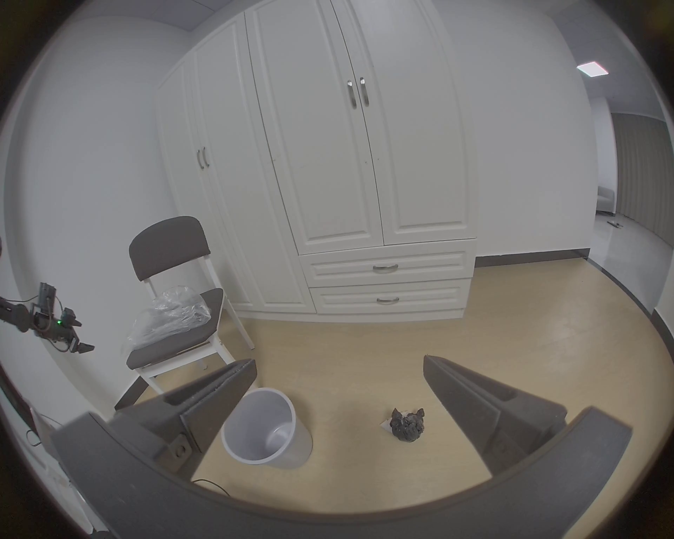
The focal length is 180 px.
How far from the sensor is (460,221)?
0.618 meters

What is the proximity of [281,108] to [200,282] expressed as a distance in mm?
1377

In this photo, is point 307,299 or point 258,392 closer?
point 258,392

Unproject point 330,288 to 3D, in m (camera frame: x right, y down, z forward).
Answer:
(-0.033, 0.095, 0.915)

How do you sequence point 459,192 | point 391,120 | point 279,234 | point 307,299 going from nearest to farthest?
1. point 391,120
2. point 459,192
3. point 279,234
4. point 307,299

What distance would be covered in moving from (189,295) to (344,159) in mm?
761

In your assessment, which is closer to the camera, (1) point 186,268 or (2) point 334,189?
(2) point 334,189

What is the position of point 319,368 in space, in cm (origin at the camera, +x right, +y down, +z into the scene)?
(-8.2, 45.4, 77.5)

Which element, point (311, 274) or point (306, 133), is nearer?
point (306, 133)

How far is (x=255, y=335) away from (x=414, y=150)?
1257 mm

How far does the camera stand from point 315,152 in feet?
2.042

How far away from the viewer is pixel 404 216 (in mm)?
668

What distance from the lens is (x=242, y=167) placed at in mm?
704

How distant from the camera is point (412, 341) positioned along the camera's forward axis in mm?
798

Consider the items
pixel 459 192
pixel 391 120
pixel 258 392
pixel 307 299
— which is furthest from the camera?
pixel 307 299

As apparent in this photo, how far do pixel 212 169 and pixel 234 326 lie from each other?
3.341 ft

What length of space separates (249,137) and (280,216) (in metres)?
0.386

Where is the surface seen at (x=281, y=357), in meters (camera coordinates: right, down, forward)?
(-0.292, 0.456, 0.871)

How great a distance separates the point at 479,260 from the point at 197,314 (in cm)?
169.1

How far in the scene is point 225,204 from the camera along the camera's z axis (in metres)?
0.811

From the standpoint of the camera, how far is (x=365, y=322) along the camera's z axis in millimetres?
982

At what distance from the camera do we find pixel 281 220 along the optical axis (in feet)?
2.600

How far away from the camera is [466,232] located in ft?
2.065
